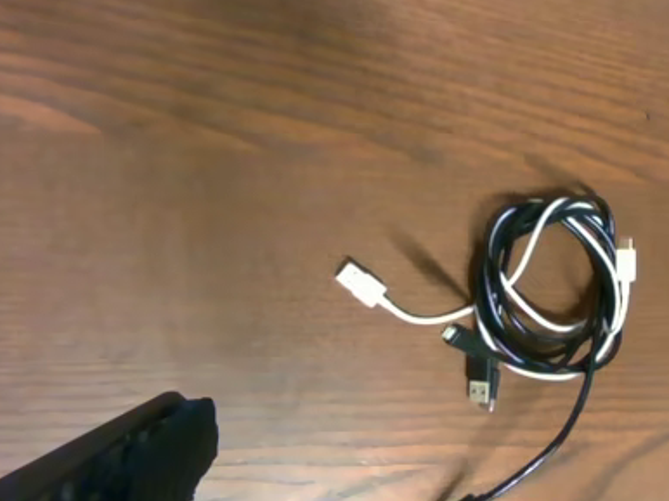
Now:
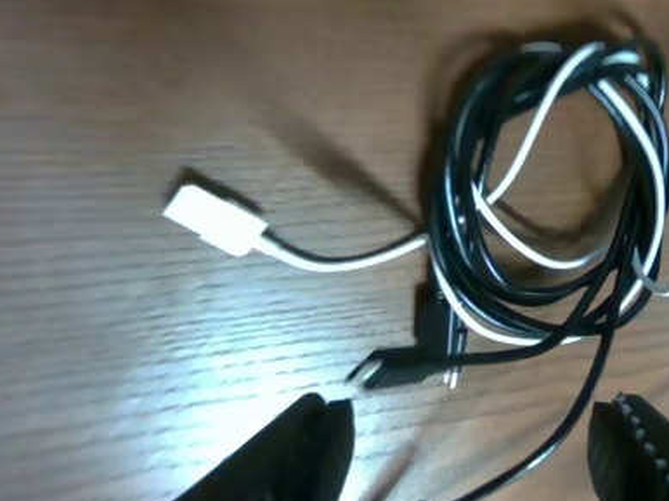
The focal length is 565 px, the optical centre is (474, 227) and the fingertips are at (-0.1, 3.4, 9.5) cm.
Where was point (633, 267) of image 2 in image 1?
[603, 332]
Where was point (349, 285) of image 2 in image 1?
[428, 334]
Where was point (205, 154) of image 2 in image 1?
[356, 249]
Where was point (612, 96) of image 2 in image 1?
[577, 227]
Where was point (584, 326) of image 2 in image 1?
[575, 368]
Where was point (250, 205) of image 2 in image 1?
[378, 278]
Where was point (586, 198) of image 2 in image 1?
[572, 294]
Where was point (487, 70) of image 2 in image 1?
[505, 210]
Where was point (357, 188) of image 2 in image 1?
[435, 275]
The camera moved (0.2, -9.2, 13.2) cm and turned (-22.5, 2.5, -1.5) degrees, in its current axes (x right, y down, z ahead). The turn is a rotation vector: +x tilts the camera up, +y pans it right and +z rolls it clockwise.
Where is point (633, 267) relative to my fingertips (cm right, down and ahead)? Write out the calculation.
In image 1: (603, 332)
Lens distortion: small
Without the rotation = (603, 332) rotated by (22.5, -2.5, 1.5) degrees = (578, 110)
Shift in y = 110 − 267 = -157 px
Pixels from centre = 110 − 227 = -117 px
Depth = (focal length × move down − pixels from centre × move ahead) ÷ shift = (565 × (-9.2) − (-117) × 13.2) ÷ (-157) = (-5198 − (-1544.4)) ÷ (-157) = -3653.6 ÷ (-157) = 23.3 cm
Right of the camera = (x − centre x) × depth ÷ focal length = (633 − 474) × 23.3 ÷ 565 = 6.6 cm
Down from the camera = (y − centre y) × depth ÷ focal length = (267 − 227) × 23.3 ÷ 565 = 1.6 cm
From the fingertips = (right, down, depth) − fingertips = (6.6, 1.6, 23.3) − (-0.1, 3.4, 9.5) = (6.7, -1.8, 13.8) cm
Between the fingers? no
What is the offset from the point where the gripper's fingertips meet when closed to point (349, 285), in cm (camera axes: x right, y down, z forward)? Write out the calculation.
In image 1: (428, 334)
Lens distortion: small
Without the rotation = (428, 334) rotated by (22.5, -2.5, 1.5) degrees = (403, 108)
Shift in y = 108 − 285 = -177 px
Pixels from centre = 108 − 227 = -119 px
Depth = (focal length × move down − pixels from centre × move ahead) ÷ shift = (565 × (-9.2) − (-119) × 13.2) ÷ (-177) = (-5198 − (-1570.8)) ÷ (-177) = -3627.2 ÷ (-177) = 20.5 cm
Right of the camera = (x − centre x) × depth ÷ focal length = (349 − 474) × 20.5 ÷ 565 = -4.5 cm
Down from the camera = (y − centre y) × depth ÷ focal length = (285 − 227) × 20.5 ÷ 565 = 2.1 cm
From the fingertips = (right, down, depth) − fingertips = (-4.5, 2.1, 20.5) − (-0.1, 3.4, 9.5) = (-4.4, -1.3, 11.0) cm
Between the fingers? no
